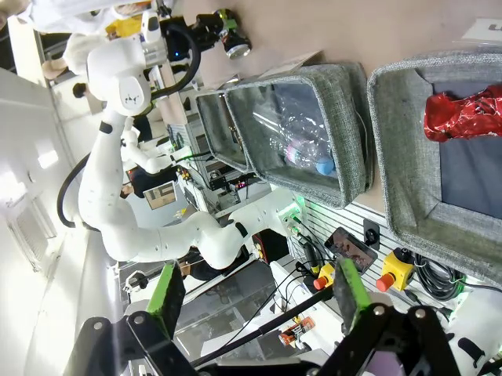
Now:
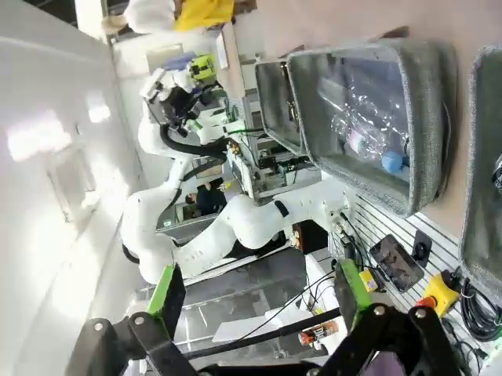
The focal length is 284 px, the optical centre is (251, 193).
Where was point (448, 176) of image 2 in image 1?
[373, 170]
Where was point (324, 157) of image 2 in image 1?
[268, 171]
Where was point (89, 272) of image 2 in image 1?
[65, 319]
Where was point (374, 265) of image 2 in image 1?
[332, 257]
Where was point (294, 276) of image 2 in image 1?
[263, 289]
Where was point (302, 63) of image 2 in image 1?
[238, 95]
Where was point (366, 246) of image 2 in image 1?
[322, 242]
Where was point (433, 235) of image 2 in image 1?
[377, 219]
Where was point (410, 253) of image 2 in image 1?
[361, 240]
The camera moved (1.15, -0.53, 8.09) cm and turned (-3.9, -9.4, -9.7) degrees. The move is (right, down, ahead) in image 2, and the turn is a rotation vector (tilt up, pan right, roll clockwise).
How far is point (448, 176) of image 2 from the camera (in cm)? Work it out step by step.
Match in image 1: (373, 170)
Lens distortion: too large to triangulate
Depth ≈ 31.9 cm
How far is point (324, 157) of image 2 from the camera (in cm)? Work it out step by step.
Match in image 1: (268, 171)
Lens distortion: small
Without the rotation = (268, 171) rotated by (3.9, 9.4, 9.7) degrees = (321, 158)
Shift in x = 321 − 324 = -3 px, too small to triangulate
Depth ≈ 55.5 cm
